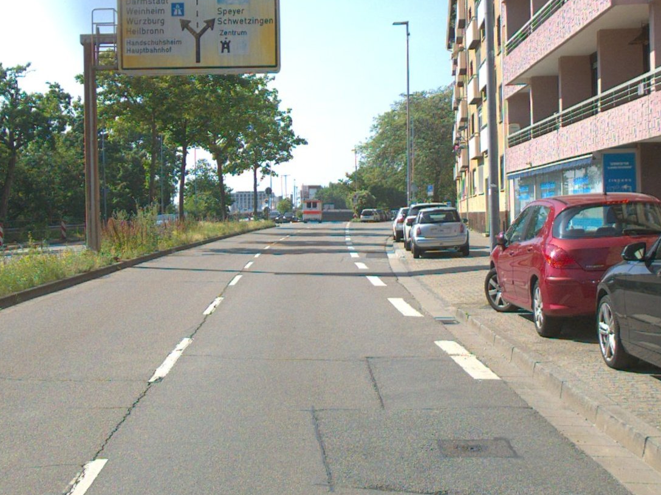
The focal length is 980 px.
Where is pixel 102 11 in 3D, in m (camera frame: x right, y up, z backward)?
(-6.31, 6.26, -26.74)

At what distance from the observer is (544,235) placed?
11.2 metres

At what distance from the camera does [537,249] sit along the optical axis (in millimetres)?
11256

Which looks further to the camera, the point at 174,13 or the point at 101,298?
the point at 174,13

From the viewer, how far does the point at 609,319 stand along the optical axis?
891 cm

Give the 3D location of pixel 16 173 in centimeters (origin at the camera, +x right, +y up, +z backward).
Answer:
(-2070, 462, -6374)

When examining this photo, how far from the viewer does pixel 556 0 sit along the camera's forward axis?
30126 mm

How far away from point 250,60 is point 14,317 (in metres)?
14.2

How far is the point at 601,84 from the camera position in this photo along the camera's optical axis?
25.9 m

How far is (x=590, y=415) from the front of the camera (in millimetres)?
7631

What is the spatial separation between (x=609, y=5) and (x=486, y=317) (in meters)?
11.3

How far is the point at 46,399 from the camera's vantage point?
8.04 m

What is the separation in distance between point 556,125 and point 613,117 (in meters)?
10.2

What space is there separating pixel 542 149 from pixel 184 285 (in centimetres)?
1603

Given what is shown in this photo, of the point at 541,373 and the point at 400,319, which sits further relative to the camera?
the point at 400,319

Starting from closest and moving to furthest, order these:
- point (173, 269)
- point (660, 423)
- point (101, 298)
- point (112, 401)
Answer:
point (660, 423), point (112, 401), point (101, 298), point (173, 269)

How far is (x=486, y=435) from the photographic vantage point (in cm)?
699

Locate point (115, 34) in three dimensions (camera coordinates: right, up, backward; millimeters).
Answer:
(-6052, 5713, -27183)

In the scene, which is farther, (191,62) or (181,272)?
(191,62)

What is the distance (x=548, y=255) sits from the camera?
10.8 metres

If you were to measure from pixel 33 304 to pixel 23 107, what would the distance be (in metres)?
44.8

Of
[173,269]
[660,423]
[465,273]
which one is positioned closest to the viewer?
[660,423]

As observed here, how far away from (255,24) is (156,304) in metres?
12.5
